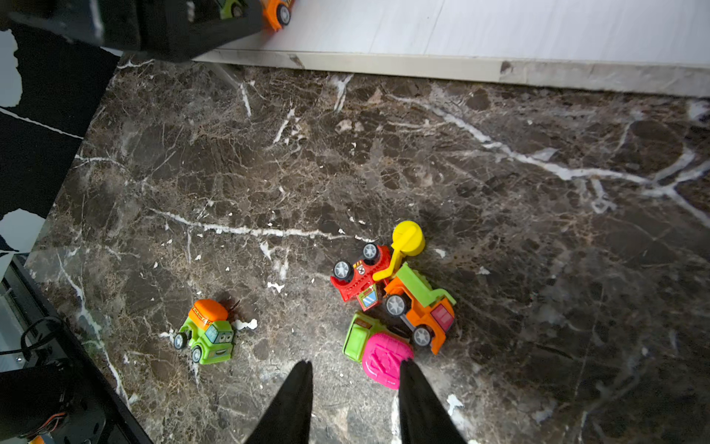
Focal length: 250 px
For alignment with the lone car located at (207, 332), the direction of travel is left.
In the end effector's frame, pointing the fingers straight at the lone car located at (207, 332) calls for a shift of 12 centimeters left and 8 centimeters down.
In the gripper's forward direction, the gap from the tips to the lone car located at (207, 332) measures 9 centimeters.
